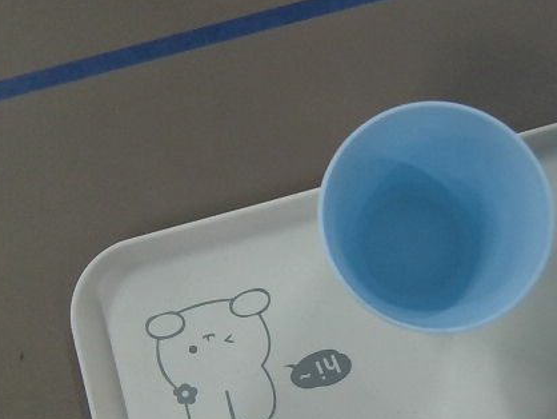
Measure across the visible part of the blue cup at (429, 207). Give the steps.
Actual span ~ 7.6 cm
Opposite edges: (354, 132), (520, 299)
Span in pixels = sqrt((520 - 354)**2 + (299 - 132)**2) = 235 px
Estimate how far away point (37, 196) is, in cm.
29.8
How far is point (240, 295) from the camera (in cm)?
28.7
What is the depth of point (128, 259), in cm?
28.8
